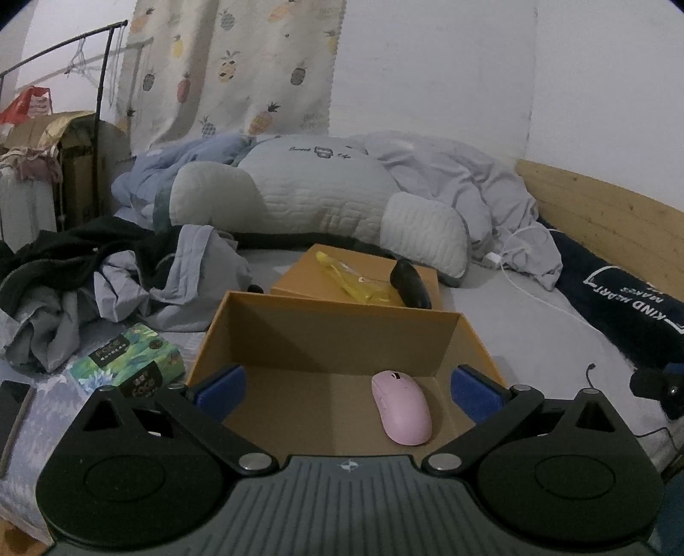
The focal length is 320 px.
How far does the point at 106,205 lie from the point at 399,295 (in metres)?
1.410

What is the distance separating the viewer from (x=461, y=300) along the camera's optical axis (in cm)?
67.6

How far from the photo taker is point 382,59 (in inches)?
44.87

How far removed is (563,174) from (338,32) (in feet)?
3.833

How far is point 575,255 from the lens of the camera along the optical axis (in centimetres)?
86.0

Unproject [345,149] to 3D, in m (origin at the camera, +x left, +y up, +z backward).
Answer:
(0.022, 0.392, -0.812)

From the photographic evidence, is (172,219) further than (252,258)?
No

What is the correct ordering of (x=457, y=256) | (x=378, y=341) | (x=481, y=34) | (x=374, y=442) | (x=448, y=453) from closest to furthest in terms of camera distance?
1. (x=448, y=453)
2. (x=374, y=442)
3. (x=378, y=341)
4. (x=457, y=256)
5. (x=481, y=34)

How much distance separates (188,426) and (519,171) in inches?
67.88

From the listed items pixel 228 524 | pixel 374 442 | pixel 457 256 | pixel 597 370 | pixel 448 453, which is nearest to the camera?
pixel 228 524

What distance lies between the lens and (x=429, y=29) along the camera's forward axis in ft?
3.508

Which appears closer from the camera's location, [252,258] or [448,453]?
[448,453]

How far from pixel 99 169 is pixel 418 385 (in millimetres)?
1570

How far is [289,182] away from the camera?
0.689 m

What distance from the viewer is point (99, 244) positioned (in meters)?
0.426

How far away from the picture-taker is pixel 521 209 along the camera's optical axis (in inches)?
41.25

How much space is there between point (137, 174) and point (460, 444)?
132.7 centimetres

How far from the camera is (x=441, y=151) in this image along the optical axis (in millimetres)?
1099

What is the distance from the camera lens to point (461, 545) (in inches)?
1.34

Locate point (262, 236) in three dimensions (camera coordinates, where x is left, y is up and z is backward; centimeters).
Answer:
(21.4, 13.3, -72.5)

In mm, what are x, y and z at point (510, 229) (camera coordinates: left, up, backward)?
(-558, 227, -1024)

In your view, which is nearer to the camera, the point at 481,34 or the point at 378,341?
the point at 378,341

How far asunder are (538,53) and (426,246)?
1446 millimetres
